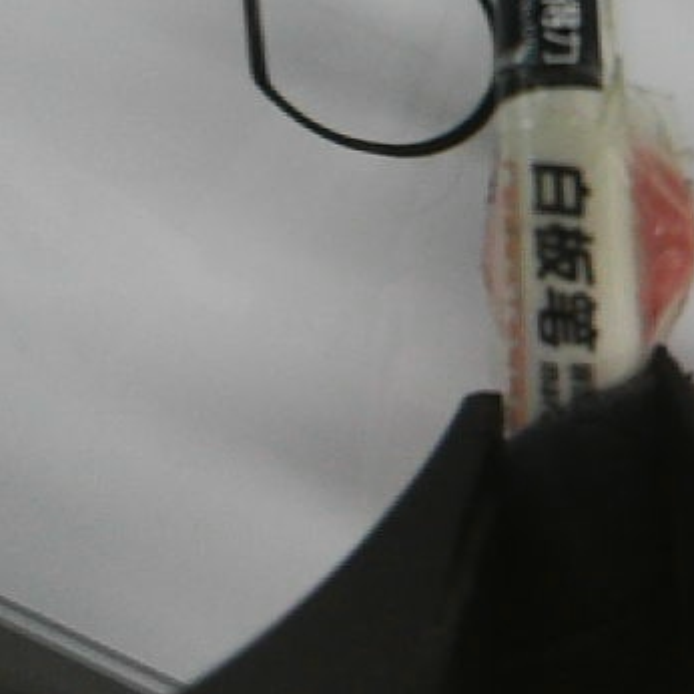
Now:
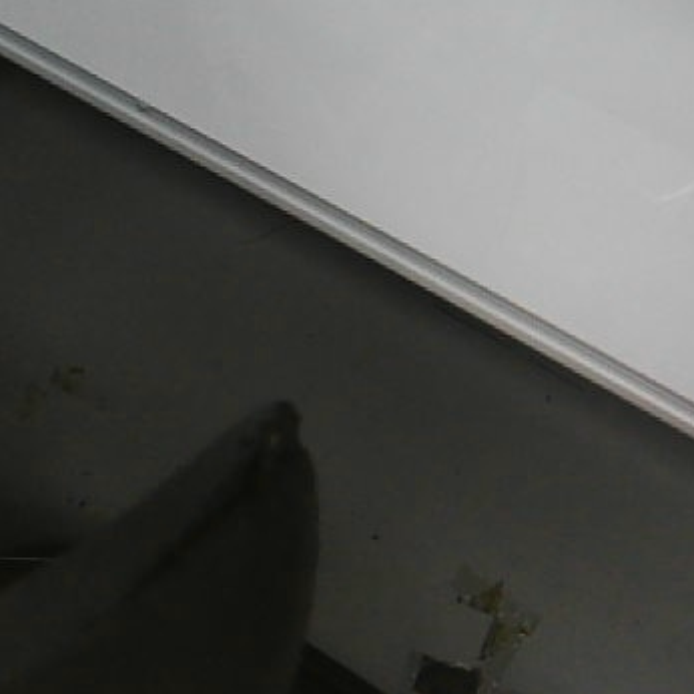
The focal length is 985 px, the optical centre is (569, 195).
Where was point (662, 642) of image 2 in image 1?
out of view
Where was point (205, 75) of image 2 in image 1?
out of view
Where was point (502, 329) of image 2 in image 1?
out of view
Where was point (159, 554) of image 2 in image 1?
on the gripper
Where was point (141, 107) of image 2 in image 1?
out of view
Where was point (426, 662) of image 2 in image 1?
out of view
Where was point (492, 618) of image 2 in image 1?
out of view
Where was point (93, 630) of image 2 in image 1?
on the gripper
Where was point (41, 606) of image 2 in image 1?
on the gripper
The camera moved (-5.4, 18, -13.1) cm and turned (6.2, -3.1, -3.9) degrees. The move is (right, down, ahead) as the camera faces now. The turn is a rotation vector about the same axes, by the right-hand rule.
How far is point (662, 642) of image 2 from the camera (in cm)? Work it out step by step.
Match in image 1: out of view, so can't triangulate
Estimated depth ≈ 107.3 cm
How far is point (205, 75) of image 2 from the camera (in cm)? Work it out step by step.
Match in image 1: out of view, so can't triangulate
Estimated depth ≈ 48.5 cm
